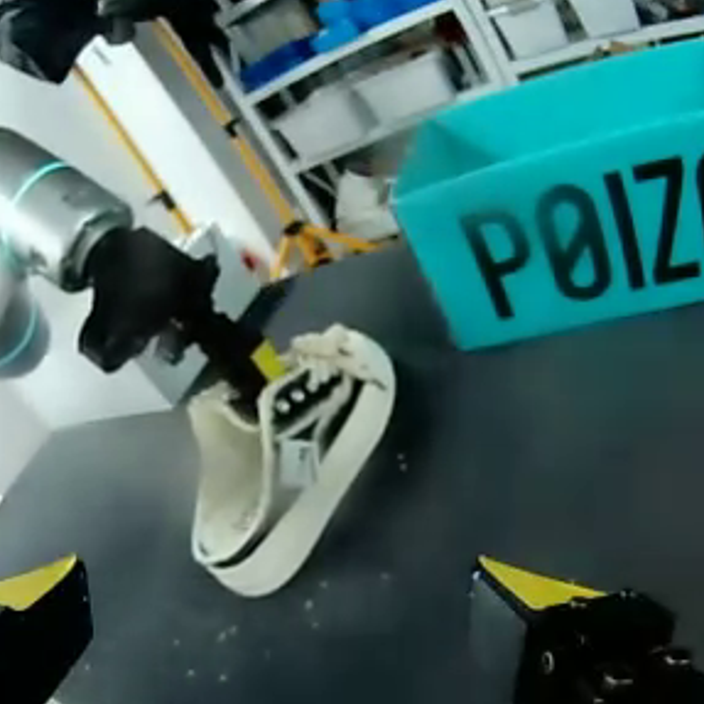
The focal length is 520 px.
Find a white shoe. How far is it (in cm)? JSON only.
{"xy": [275, 474], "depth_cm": 36.2}
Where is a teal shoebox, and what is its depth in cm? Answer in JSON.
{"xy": [668, 175], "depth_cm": 26.7}
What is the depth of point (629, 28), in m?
1.290
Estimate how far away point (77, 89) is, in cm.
194.2
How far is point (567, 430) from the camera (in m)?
0.319
